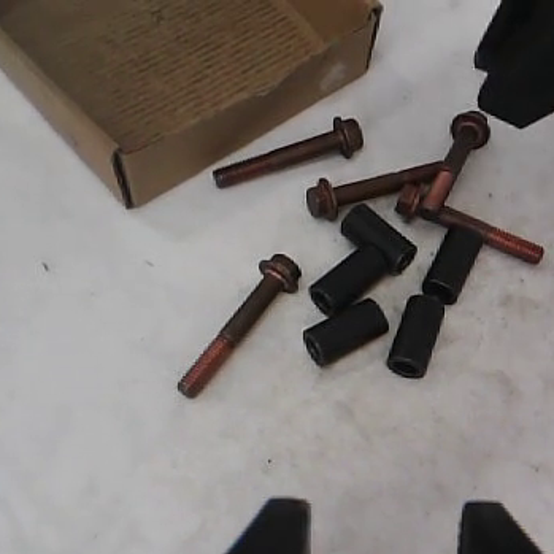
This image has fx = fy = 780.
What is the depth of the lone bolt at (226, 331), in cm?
33.4
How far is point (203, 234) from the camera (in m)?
0.358
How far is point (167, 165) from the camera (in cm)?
34.8
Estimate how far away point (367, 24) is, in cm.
37.7
